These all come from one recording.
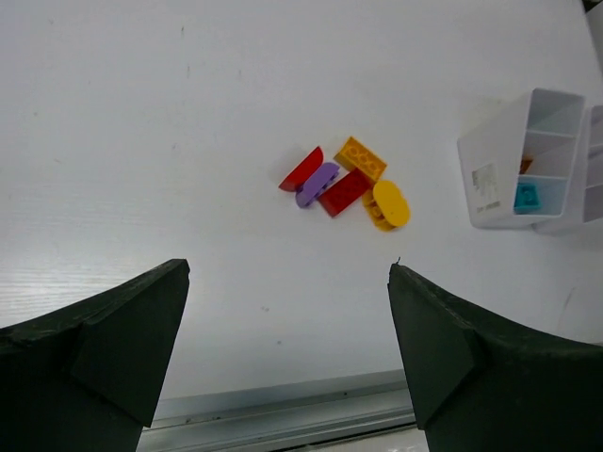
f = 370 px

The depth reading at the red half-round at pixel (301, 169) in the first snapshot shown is 17.1 inches.
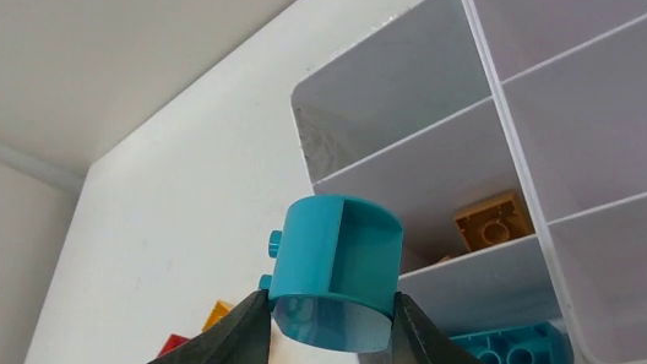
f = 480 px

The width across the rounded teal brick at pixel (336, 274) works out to 1.4 inches.
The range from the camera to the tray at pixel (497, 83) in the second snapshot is 7.0 inches.
